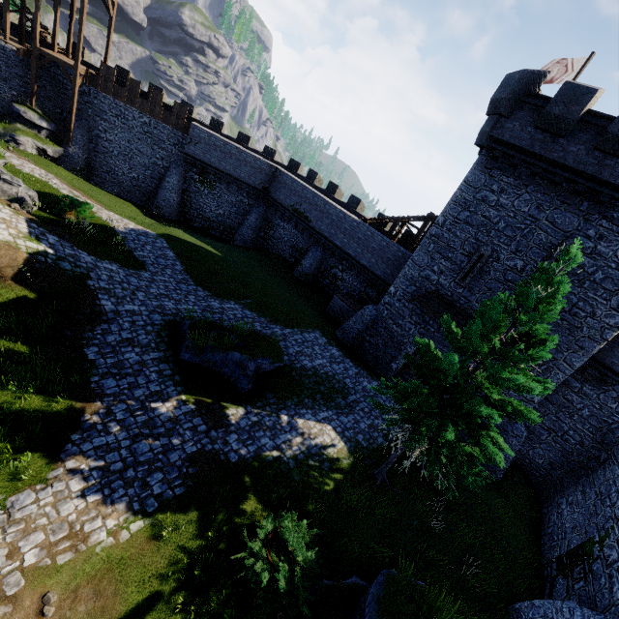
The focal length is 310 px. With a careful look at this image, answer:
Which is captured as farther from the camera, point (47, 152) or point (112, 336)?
point (47, 152)

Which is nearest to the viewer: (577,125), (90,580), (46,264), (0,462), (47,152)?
(90,580)

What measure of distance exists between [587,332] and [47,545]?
67.5 ft

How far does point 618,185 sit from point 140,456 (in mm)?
20712

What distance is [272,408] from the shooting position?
13.4m

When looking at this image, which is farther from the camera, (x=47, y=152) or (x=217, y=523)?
(x=47, y=152)

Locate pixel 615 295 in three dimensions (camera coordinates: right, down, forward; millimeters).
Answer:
(13445, -616, 13594)

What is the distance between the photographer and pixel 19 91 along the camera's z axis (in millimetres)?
25094

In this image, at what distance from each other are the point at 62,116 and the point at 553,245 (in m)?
37.8

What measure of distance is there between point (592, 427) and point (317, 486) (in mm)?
15874

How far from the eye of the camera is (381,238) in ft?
76.3

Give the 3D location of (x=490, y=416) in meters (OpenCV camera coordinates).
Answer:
(5.03, 2.96, 8.59)

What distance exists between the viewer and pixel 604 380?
52.4 ft

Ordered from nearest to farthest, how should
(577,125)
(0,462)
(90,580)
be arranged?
(90,580)
(0,462)
(577,125)

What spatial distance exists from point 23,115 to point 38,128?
115 cm

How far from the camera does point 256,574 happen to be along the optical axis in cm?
768

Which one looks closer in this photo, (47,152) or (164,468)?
(164,468)

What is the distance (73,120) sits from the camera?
2620 centimetres

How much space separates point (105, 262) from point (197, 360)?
7102mm

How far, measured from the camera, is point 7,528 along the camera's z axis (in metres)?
6.97

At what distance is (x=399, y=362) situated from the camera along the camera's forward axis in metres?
19.7

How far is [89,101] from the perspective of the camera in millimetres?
26500

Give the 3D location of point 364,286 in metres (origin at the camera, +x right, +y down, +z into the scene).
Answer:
(4.42, -1.84, 25.05)
